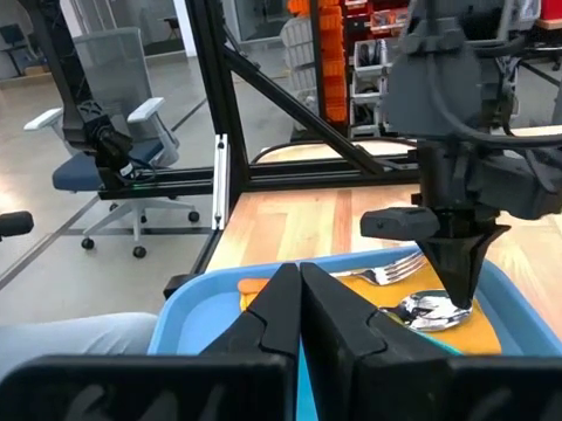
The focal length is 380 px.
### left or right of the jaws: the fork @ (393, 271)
Right

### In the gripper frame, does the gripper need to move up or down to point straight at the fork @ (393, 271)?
Down

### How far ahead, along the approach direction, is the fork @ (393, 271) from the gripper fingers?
26.3 centimeters

